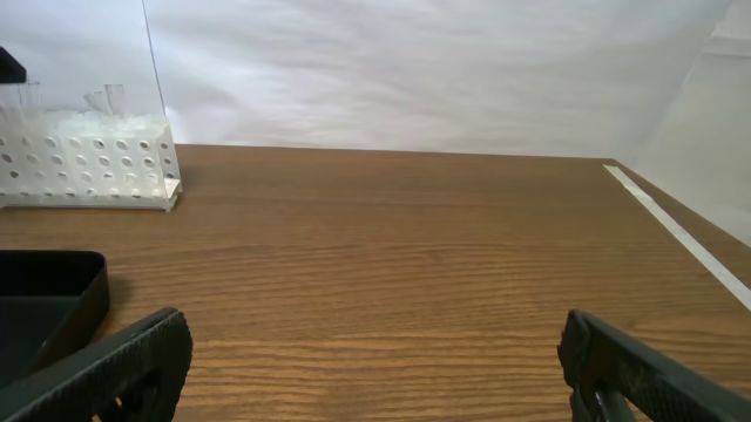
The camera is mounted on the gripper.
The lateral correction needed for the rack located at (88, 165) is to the left.
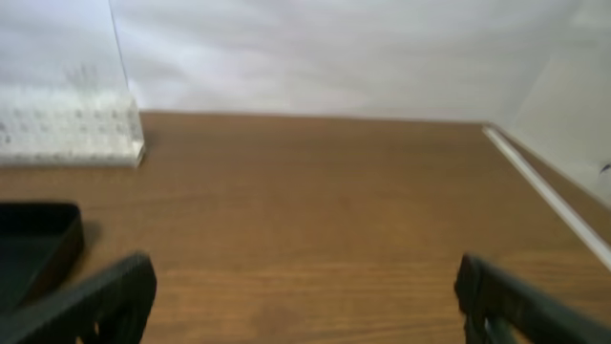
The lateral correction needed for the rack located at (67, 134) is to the left.
